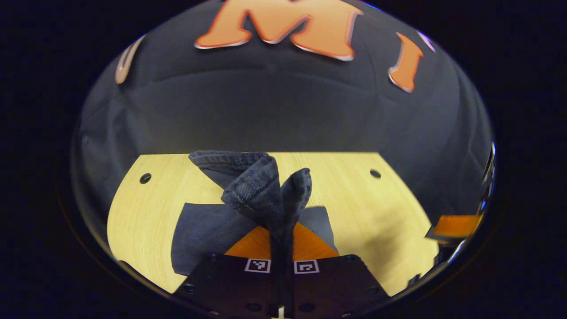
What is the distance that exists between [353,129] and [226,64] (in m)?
0.319

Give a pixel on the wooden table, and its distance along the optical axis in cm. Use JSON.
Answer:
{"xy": [363, 208], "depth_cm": 23.1}

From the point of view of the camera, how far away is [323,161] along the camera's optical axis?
13.05 inches

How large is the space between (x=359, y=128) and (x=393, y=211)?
9.61 inches

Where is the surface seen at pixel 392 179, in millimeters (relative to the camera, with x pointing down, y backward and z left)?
(59, -337, -335)

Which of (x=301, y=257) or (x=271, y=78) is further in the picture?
(x=271, y=78)

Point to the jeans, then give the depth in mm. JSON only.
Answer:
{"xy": [257, 186], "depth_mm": 101}

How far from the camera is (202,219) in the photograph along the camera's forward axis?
182 mm

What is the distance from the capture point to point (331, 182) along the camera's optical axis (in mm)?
276

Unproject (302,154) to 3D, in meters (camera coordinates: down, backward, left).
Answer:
(-0.020, -0.336, -0.048)

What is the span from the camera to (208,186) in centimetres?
24.6

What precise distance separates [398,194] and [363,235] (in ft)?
0.692

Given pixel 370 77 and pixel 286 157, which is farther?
pixel 286 157

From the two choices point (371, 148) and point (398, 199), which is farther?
point (371, 148)

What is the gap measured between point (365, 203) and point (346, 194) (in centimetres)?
4.8

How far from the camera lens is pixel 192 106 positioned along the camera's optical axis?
23.3cm

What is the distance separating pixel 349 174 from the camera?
0.309m

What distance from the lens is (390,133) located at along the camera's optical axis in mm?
321

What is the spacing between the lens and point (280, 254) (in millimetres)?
77
